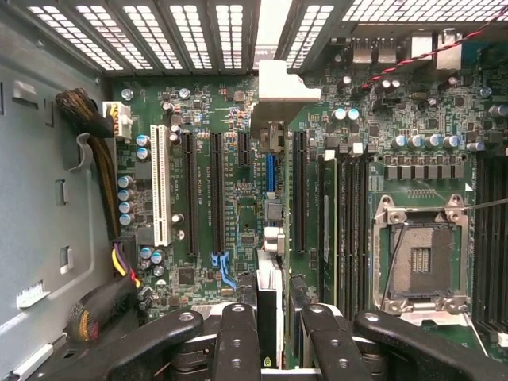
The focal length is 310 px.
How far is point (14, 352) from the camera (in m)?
0.135
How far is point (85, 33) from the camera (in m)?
0.159
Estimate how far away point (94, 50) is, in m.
0.179
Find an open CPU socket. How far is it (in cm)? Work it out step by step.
Position in the image: (420, 258)
Edge pixels: (373, 254), (467, 254)
Size in pixels = 467 - 373 = 94 px
Actual size ~ 7.6 cm
Depth = focal length * actual size / size in pixels = 310 * 7.6 / 94 = 25.1 cm
